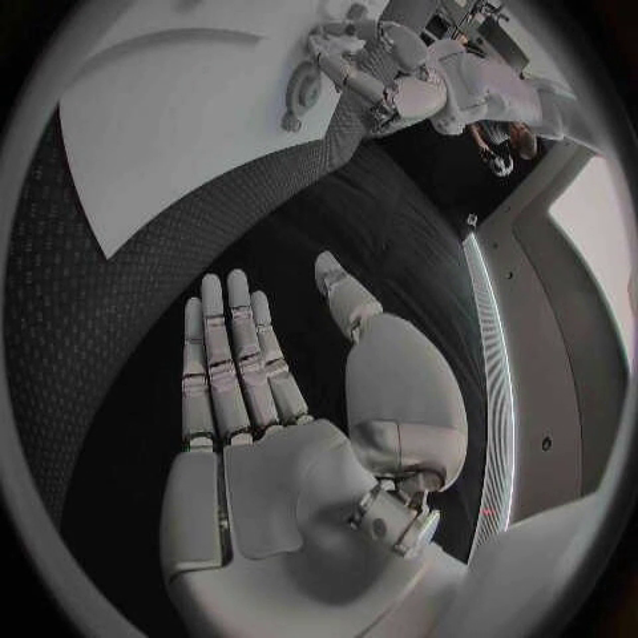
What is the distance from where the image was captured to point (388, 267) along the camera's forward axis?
1.449 ft

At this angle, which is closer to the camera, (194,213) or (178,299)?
(194,213)

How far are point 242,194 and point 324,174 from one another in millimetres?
348

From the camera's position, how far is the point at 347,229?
420 mm

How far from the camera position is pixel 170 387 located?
0.168m

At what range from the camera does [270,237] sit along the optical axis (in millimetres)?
315

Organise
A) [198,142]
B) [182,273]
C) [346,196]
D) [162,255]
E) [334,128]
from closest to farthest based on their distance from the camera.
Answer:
[198,142], [162,255], [182,273], [334,128], [346,196]

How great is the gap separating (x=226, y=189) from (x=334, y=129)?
0.292m

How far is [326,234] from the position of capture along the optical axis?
15.11 inches

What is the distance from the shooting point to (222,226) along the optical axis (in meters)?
0.213

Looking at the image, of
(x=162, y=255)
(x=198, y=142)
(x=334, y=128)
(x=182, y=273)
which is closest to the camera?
(x=198, y=142)

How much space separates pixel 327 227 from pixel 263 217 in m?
0.150

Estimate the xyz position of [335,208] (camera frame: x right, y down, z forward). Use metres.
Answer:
(0.055, -0.229, 0.430)

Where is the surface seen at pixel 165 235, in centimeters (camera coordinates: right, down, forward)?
(-14.5, -6.4, 13.1)

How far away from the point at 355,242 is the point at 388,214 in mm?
237

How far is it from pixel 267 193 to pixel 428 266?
0.557 metres

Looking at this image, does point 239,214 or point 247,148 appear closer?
point 247,148

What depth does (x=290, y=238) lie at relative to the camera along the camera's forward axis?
33.6 centimetres

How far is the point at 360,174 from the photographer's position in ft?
1.836

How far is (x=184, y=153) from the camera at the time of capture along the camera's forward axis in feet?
0.319

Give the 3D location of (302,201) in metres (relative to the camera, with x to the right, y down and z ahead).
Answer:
(-0.029, -0.219, 0.385)

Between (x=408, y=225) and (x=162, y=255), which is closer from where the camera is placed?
(x=162, y=255)

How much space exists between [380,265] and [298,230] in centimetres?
22.1
